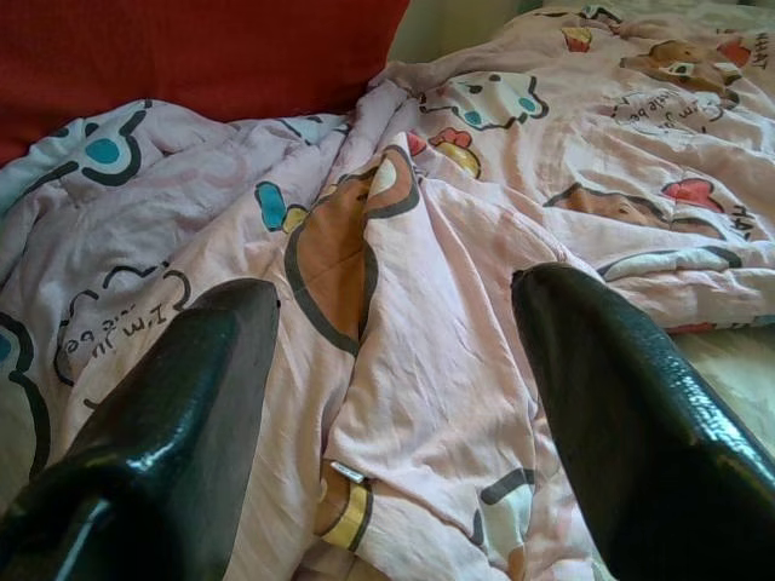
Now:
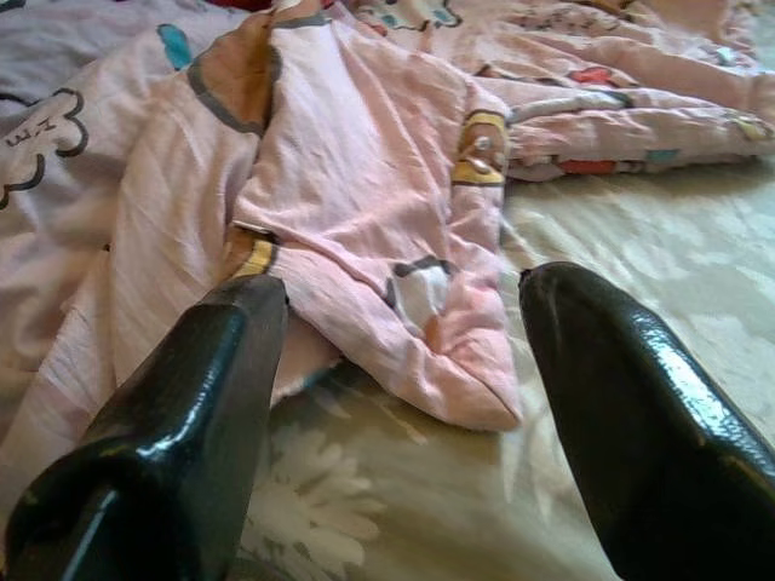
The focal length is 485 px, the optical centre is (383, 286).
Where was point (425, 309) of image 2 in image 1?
[511, 541]
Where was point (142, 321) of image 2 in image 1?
[244, 560]
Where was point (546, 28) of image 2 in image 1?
[640, 117]
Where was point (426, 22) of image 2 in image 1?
[512, 119]
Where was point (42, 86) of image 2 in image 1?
[153, 252]
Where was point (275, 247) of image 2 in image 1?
[370, 496]
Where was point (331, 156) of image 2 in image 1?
[422, 369]
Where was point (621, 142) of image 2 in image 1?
[726, 309]
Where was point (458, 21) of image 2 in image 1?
[544, 109]
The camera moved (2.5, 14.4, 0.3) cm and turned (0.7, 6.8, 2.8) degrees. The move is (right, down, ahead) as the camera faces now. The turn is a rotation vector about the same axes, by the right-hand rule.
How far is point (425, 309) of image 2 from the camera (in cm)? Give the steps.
Same point in image 1: (511, 541)
Lens distortion: small
Corrected for the turn = (511, 541) rotated by (-0.7, -6.8, -2.8) degrees = (464, 537)
Shift in y = 537 - 309 = 228 px
Pixels from centre = 537 - 286 = 251 px
Depth = (focal length * move down - pixels from centre * move ahead) / shift = (485 * 14.4 - 251 * 0.3) / 228 = (6984 - 75.3) / 228 = 6908.7 / 228 = 30.3 cm
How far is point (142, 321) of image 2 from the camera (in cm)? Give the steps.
Same point in image 1: (244, 560)
Lens distortion: small
Corrected for the turn = (244, 560) rotated by (-0.7, -6.8, -2.8) degrees = (193, 588)
Shift in y = 588 - 321 = 267 px
Pixels from centre = 588 - 286 = 302 px
Depth = (focal length * move down - pixels from centre * move ahead) / shift = (485 * 14.4 - 302 * 0.3) / 267 = (6984 - 90.6) / 267 = 6893.4 / 267 = 25.8 cm
